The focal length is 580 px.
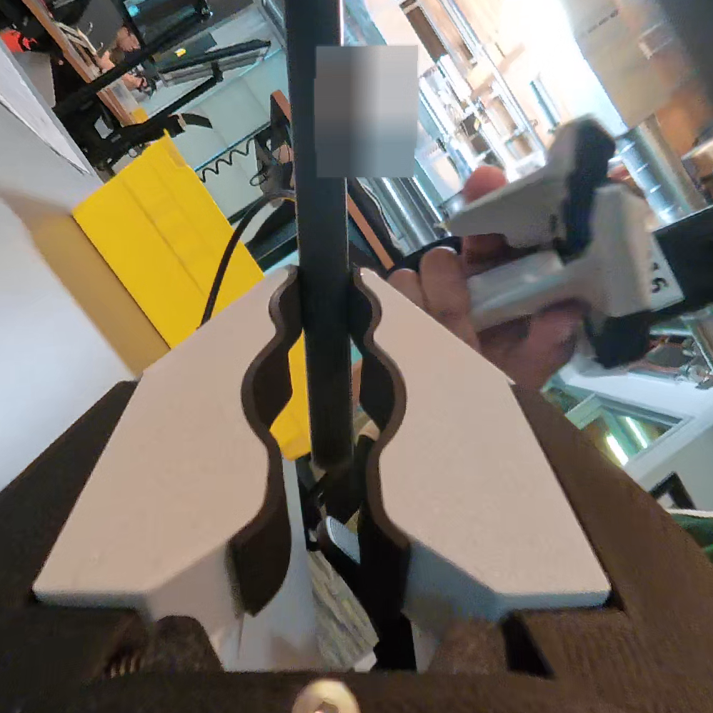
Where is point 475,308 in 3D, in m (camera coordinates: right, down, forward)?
(0.049, -0.021, 0.246)

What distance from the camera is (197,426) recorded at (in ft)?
0.28

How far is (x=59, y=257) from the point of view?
35.8 cm

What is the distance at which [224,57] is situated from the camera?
154.2 centimetres

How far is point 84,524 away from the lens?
0.07m

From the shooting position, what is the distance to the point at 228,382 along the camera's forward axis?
94 mm

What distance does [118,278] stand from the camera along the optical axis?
472 millimetres

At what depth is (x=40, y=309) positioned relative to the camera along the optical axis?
274 millimetres

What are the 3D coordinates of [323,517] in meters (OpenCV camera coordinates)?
(-0.033, 0.146, 0.537)

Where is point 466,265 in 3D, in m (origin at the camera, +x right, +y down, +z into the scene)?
(0.048, -0.042, 0.258)

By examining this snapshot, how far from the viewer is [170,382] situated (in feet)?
0.31

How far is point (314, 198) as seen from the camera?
0.390ft
